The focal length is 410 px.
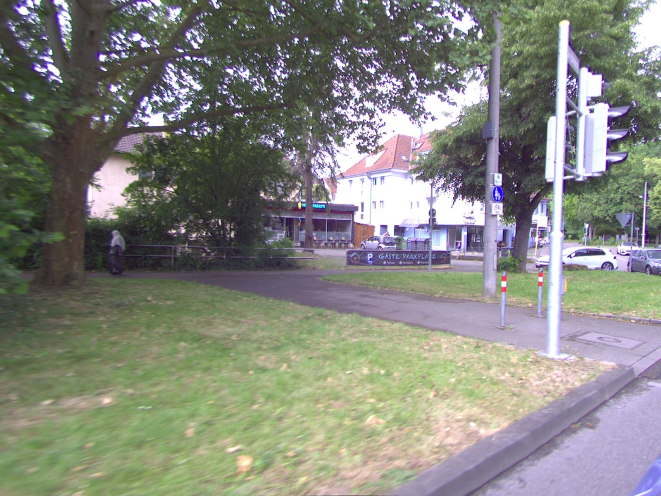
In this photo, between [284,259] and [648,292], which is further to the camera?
[284,259]

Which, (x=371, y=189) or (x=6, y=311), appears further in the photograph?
(x=371, y=189)

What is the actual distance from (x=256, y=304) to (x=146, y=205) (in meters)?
12.7

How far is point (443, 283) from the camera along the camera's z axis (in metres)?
12.7

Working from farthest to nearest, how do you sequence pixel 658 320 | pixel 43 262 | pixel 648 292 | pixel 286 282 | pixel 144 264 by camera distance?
pixel 144 264 > pixel 286 282 > pixel 648 292 > pixel 43 262 > pixel 658 320

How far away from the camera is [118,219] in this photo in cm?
1760

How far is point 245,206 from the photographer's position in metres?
18.7

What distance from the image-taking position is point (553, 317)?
25.4 ft

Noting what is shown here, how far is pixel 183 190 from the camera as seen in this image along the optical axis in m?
17.3

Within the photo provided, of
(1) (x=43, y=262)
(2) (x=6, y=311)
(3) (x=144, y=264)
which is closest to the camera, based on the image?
(2) (x=6, y=311)

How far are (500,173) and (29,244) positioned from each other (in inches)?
687

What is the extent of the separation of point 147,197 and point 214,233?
3130 mm

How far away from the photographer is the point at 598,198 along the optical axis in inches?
2832

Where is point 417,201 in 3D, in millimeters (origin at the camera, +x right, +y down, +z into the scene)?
(10241, -5289, 47747)

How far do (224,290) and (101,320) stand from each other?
14.5 ft

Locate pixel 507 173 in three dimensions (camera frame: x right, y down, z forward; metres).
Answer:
(8.28, -3.35, 18.68)

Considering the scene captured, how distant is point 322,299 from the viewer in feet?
32.3

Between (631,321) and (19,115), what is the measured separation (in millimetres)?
10710

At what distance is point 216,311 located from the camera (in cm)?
733

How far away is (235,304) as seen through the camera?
8081 mm

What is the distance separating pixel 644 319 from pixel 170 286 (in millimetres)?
10929

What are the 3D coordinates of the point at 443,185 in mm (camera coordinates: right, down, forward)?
(5780, -3058, 20693)

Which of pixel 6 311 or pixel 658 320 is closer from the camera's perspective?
pixel 6 311
